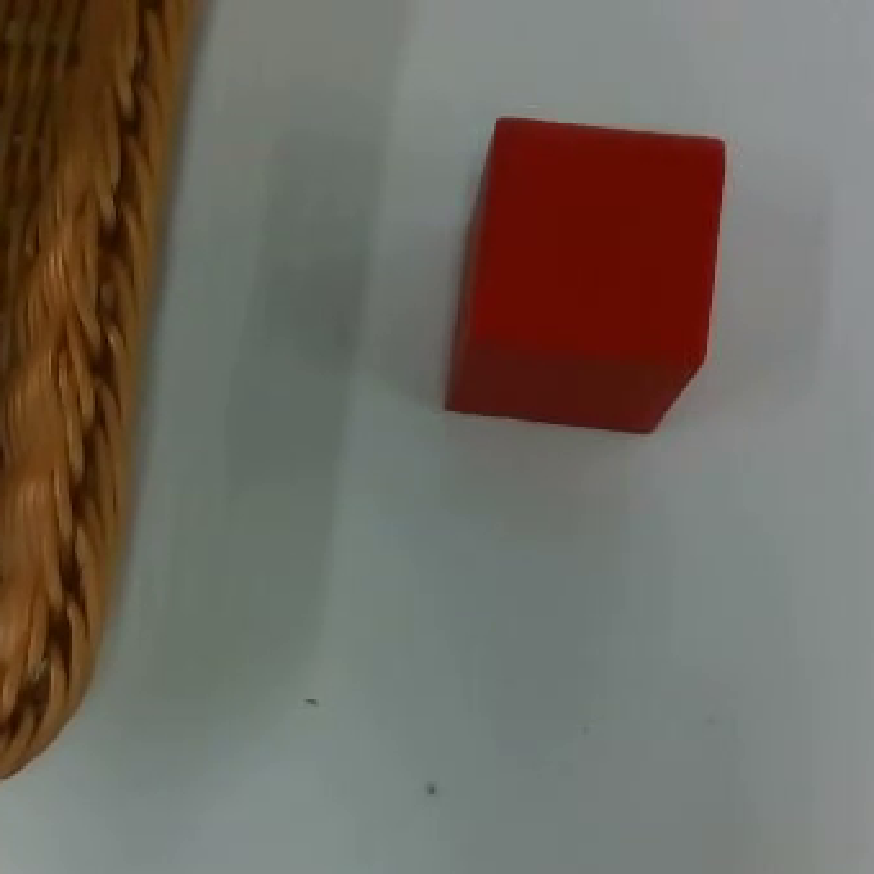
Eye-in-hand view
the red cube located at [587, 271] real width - 5.1 centimeters
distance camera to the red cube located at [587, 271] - 33.2 centimeters
